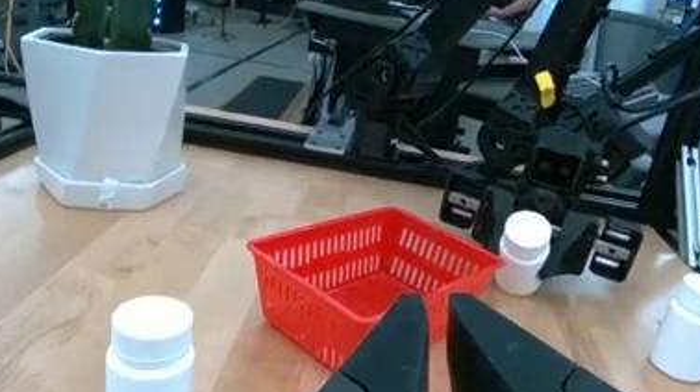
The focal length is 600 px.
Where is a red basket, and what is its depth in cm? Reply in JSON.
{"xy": [341, 265], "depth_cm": 46.8}
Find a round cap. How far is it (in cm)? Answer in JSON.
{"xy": [152, 318], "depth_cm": 27.8}
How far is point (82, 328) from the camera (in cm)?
37.4
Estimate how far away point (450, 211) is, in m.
0.598
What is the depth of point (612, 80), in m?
0.682
